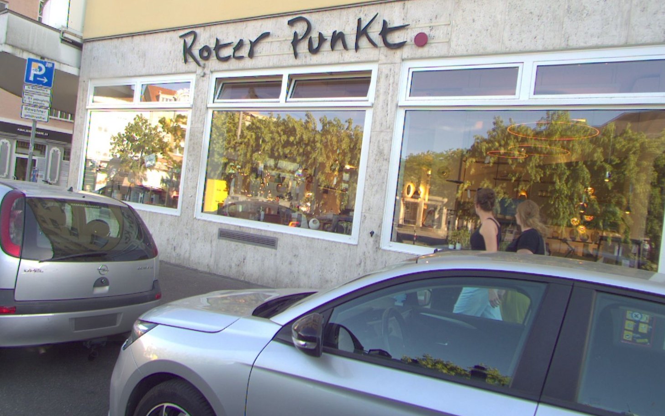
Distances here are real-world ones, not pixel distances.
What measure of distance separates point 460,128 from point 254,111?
5.91 metres

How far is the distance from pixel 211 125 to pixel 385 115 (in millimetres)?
3301

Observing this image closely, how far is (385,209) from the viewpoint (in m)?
6.49

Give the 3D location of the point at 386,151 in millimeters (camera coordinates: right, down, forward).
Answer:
(758, -779, 6498)

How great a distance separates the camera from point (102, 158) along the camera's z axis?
10150mm

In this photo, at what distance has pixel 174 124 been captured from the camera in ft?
50.4

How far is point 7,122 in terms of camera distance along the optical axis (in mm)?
22900

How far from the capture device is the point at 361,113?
7.08 meters

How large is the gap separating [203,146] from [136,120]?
13.0 ft

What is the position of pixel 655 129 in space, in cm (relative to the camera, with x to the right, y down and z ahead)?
(542, -128, 802)

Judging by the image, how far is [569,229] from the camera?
1178 cm

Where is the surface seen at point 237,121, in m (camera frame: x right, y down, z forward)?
(-3.09, -2.70, 14.48)

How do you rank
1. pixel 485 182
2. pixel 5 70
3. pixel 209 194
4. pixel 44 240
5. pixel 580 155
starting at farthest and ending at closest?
pixel 485 182 → pixel 580 155 → pixel 5 70 → pixel 209 194 → pixel 44 240

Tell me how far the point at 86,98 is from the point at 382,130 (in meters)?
7.13

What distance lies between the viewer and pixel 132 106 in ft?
29.7

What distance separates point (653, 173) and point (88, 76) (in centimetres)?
1103

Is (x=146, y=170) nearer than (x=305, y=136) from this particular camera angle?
Yes

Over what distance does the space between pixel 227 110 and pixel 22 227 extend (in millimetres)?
5031

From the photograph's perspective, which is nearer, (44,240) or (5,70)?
(44,240)

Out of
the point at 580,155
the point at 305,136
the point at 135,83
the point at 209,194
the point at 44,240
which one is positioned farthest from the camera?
the point at 305,136

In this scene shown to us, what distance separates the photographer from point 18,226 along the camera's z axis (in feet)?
10.7

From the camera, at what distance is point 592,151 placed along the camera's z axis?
12694 mm

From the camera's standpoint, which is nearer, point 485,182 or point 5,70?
point 5,70
